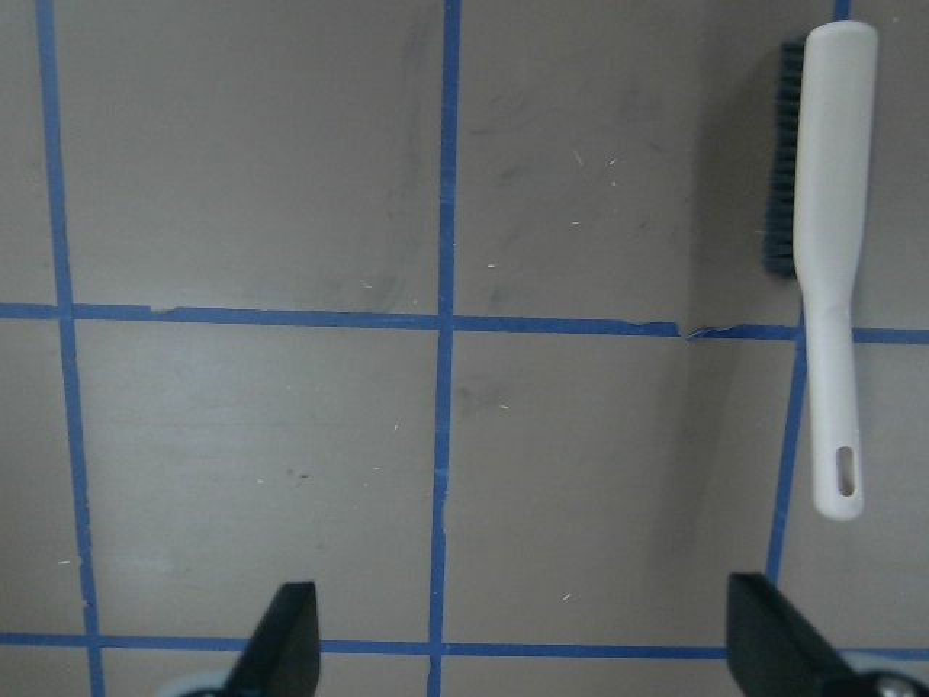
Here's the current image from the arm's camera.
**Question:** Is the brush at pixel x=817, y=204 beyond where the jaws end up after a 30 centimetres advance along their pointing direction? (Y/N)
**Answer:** N

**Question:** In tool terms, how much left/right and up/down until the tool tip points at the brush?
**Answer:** right by 17.9 centimetres, then up by 11.6 centimetres

